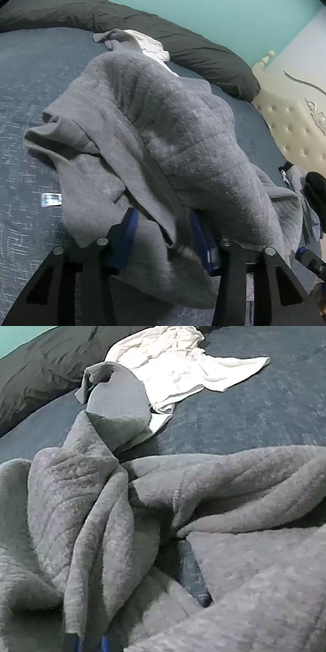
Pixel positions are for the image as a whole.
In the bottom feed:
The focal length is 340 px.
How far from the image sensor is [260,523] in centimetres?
22.6

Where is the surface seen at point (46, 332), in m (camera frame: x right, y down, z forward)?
(-0.342, -0.527, 0.981)

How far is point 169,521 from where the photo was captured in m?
0.276

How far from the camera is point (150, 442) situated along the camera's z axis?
0.477 metres

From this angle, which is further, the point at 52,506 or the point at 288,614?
the point at 52,506

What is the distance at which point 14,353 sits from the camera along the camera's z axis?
98.5 cm

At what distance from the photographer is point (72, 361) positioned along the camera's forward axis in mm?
849

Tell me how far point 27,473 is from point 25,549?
2.65 inches

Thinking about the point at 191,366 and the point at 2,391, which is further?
the point at 2,391

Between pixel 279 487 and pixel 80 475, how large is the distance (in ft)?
0.451

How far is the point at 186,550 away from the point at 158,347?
60.1cm

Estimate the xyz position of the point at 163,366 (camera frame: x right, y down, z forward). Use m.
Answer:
(0.010, -0.255, 0.673)

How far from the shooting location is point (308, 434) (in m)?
0.334

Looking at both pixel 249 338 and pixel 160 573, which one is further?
pixel 249 338

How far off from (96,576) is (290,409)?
307 mm

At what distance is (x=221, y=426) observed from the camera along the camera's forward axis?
0.425 m

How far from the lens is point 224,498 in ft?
0.820

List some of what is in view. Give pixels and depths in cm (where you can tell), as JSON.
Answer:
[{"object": "grey quilted fleece garment", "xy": [230, 560], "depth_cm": 22.2}, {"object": "white crumpled cloth", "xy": [181, 354]}]
